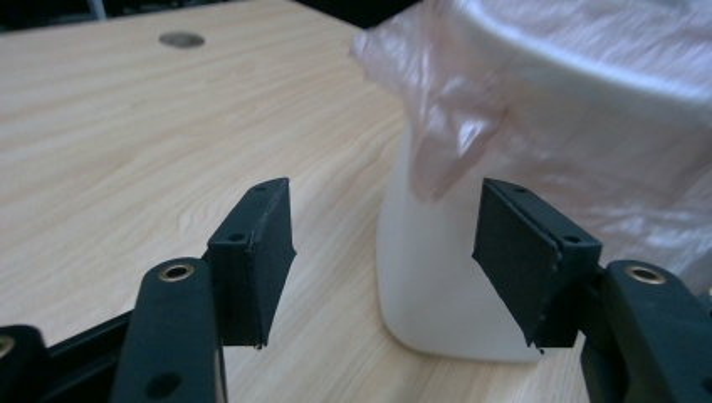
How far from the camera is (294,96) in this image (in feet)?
1.211

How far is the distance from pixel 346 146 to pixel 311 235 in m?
0.110

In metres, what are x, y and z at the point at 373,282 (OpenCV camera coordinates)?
(0.010, 0.049, 0.219)

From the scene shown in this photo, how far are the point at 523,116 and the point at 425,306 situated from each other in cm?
10.3

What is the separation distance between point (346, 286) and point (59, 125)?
0.249 metres

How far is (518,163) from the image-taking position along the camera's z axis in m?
0.142

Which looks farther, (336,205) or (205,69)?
(205,69)

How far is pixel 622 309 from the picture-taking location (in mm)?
62

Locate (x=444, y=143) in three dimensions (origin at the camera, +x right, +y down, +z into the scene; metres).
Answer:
(0.034, -0.022, 0.140)

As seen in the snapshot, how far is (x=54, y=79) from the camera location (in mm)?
314

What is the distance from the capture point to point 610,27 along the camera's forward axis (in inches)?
5.56

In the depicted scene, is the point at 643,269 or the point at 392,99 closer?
the point at 643,269

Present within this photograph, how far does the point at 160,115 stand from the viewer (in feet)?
0.998

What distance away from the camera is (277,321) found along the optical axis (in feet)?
0.623

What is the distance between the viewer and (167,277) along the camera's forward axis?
0.069 meters

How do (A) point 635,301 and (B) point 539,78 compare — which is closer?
(A) point 635,301

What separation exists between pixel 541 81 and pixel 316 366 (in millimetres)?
156

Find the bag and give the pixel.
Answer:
[445,126]
